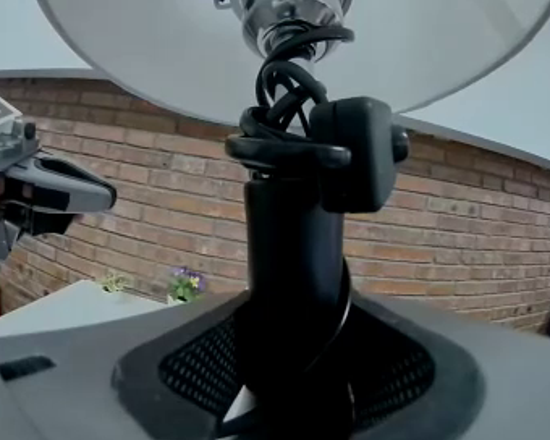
From where this photo was taken, how far away is the point at (169, 206)? Tell me briefly.
745 mm or so.

Compared to the black stem at (288, 283), how much farther from the lens is the point at (507, 156)? Tell me briefly.
The gap is 607 mm.

What distance separates the point at (101, 217) from the camera? Tell me briefly.
It's about 755 mm away.

what is distance between the point at (507, 156) and the black stem at (288, 283)
Tell me briefly.
Somewhere around 1122 mm.

what is distance of the point at (526, 144) to the camera
Tell me briefly.
560 mm or so.

